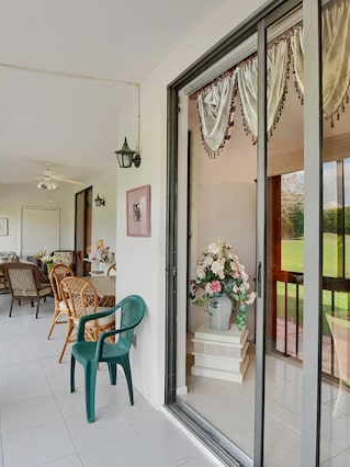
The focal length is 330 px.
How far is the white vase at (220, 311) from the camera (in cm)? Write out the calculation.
Edges: (219, 296), (219, 331)
Actual size ≈ 34.0 cm
Size in pixels = 331 - 296 = 35 px
Distance from the camera = focal length × actual size / size in pixels = 330 × 34.0 / 35 = 320.6 cm
